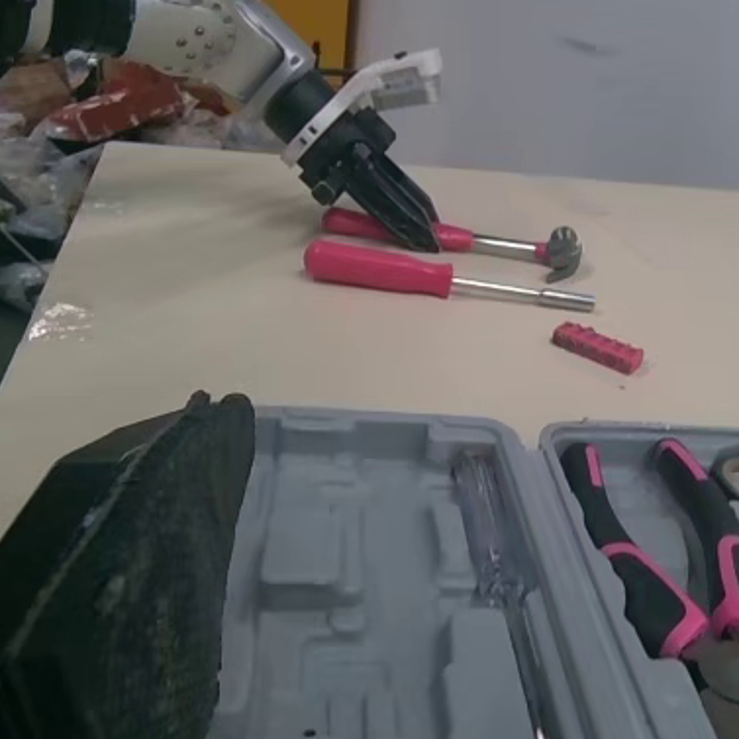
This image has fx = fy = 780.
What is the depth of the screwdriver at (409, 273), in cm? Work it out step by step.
Real size ≈ 17.4 cm
Opposite edges: (304, 258), (595, 301)
Size in the image = √((595 − 304)² + (301 − 258)²) = 294 px
Depth = focal length × real size ÷ size in the image = 780 × 17.4 ÷ 294 = 46.2 cm
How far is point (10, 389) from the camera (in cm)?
31.4
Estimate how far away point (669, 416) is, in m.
0.374
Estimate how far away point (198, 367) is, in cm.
34.9
